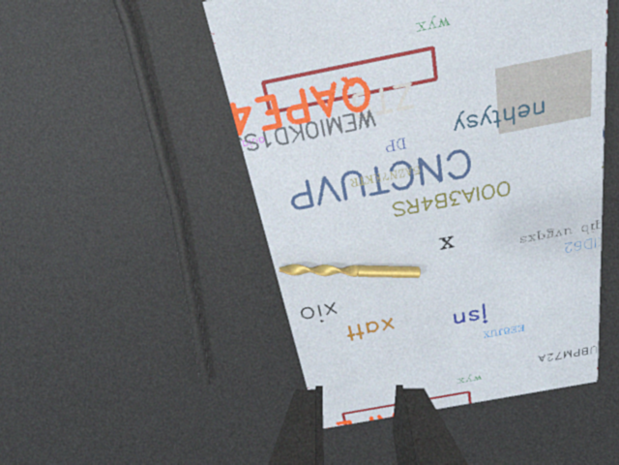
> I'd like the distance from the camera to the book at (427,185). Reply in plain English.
Looks like 226 mm.
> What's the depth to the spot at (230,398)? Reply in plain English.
Close to 285 mm.
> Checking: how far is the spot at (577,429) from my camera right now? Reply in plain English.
Estimated at 299 mm.
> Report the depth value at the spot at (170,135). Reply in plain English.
Somewhere near 225 mm.
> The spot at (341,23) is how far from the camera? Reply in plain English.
The depth is 198 mm.
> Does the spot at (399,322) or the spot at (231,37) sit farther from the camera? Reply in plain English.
The more distant is the spot at (399,322).
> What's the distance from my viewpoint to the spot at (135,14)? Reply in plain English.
The spot at (135,14) sits about 205 mm away.
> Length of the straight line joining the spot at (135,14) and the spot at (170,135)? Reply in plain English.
Somewhere around 44 mm.
